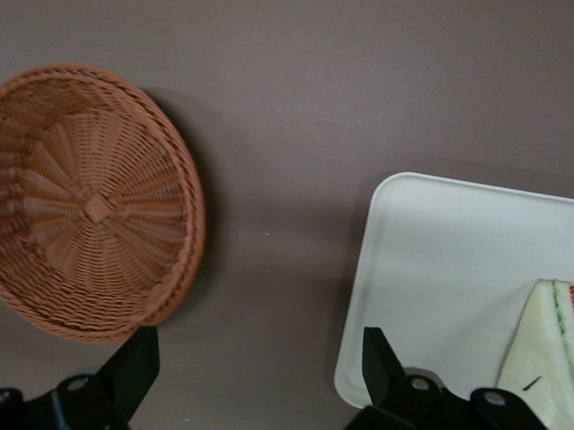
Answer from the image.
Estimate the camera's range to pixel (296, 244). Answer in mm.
379
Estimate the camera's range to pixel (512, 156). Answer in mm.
325
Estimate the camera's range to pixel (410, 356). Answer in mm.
375
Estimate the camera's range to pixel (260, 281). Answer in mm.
394
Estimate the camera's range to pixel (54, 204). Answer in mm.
410
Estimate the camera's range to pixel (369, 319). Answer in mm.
376
